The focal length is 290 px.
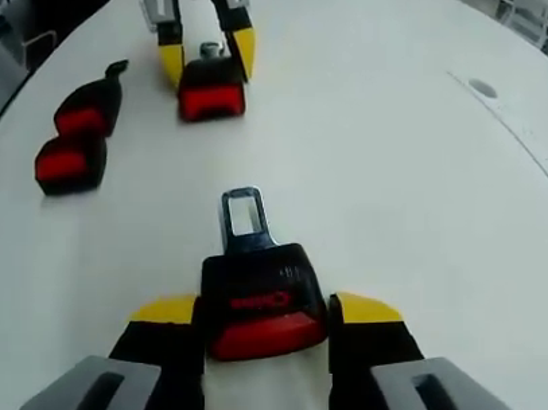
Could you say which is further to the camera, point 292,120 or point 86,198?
point 292,120

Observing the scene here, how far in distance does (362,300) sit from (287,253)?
1.58 inches

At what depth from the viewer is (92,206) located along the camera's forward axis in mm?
168

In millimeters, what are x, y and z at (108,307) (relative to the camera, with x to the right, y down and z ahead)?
(-88, 59, 129)

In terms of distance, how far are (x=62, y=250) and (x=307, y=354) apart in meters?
0.159

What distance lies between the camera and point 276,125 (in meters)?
0.212

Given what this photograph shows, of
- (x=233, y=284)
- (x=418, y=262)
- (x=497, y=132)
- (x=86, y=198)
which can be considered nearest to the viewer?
(x=233, y=284)

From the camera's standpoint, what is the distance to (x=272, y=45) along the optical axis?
30.3 cm

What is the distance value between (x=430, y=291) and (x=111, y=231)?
191 millimetres

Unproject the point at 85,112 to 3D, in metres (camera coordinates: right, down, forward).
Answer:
(-0.151, -0.071, 0.182)

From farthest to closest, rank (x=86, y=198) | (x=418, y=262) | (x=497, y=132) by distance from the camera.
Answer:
(x=497, y=132), (x=86, y=198), (x=418, y=262)

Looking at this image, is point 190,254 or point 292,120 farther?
point 292,120

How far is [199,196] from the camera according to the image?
173 mm

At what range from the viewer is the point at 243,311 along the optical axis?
10.3cm

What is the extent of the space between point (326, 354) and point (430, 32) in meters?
0.496

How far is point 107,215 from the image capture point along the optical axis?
0.164m

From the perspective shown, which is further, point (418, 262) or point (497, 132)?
point (497, 132)

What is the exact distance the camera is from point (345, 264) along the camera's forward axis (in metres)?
0.147

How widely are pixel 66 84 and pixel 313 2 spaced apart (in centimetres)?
45.0

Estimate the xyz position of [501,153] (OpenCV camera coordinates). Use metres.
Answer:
(0.210, -0.039, 0.196)

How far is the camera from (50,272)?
137 mm

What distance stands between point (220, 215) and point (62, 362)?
0.434 feet

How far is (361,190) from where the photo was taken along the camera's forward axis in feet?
0.576
